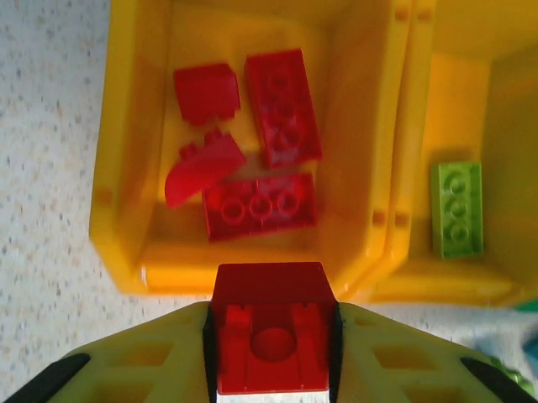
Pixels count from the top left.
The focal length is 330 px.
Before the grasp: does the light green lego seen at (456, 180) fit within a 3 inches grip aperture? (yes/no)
yes
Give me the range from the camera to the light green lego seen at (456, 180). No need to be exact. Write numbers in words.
nine inches
